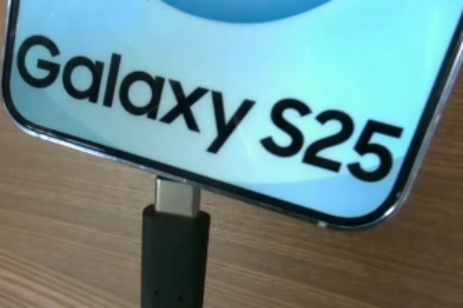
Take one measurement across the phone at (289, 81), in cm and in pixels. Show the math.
Physical span: about 7.1 cm
Edges: (2, 81), (455, 81)
Apparent span = 455 - 2 = 453 px
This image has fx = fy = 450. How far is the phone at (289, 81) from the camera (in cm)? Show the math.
Distance = focal length * physical span / apparent span = 450 * 7.1 / 453 = 7.1 cm
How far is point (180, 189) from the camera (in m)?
0.083
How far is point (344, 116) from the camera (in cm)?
6.4
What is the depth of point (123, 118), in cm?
7.3
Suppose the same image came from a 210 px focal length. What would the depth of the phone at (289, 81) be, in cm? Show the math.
Distance = focal length * physical span / apparent span = 210 * 7.1 / 453 = 3.3 cm
